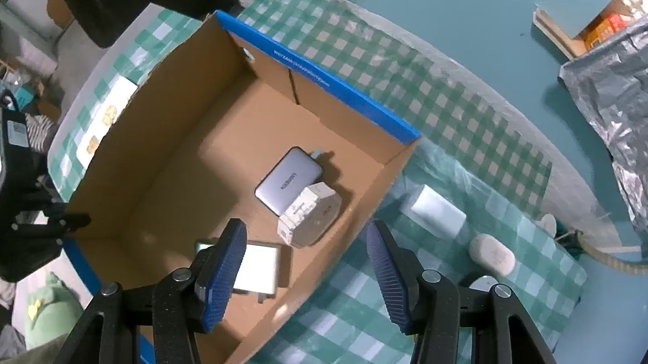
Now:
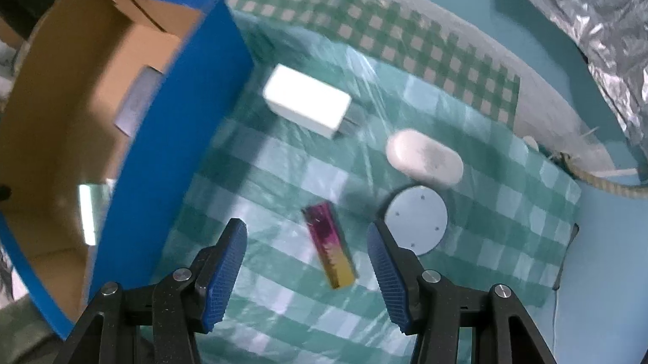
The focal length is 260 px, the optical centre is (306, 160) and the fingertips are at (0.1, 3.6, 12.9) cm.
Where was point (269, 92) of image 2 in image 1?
[416, 207]
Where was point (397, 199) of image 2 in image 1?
[473, 284]
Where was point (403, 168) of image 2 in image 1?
[480, 262]
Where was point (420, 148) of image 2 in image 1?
[493, 249]
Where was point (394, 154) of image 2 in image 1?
[475, 251]
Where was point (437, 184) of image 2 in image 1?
[498, 274]
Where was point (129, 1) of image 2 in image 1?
[285, 73]
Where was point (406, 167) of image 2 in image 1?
[481, 261]
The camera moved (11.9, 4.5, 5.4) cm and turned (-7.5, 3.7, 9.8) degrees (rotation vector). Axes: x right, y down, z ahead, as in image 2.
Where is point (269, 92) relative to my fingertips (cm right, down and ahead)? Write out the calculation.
In image 1: (416, 207)
Lens distortion: too large to triangulate
Depth ≈ 18.2 cm
Right of the camera = (x - centre x) · depth / focal length = (269 - 306) · 18.2 / 260 = -2.6 cm
Down from the camera = (y - centre y) · depth / focal length = (92 - 160) · 18.2 / 260 = -4.8 cm
Offset = (right, down, depth) - fingertips = (-2.6, -4.8, 18.2) - (0.1, 3.6, 12.9) = (-2.7, -8.4, 5.3) cm
Would closing now pinch that exact spot? no
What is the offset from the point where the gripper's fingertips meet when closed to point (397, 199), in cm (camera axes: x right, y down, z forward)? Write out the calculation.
In image 1: (473, 284)
Lens distortion: too large to triangulate
Depth ≈ 19.5 cm
Right of the camera ≈ 7.2 cm
Down from the camera ≈ 3.1 cm
Offset = (right, down, depth) - fingertips = (7.2, 3.1, 19.5) - (0.1, 3.6, 12.9) = (7.1, -0.5, 6.6) cm
Would closing now pinch that exact spot? no
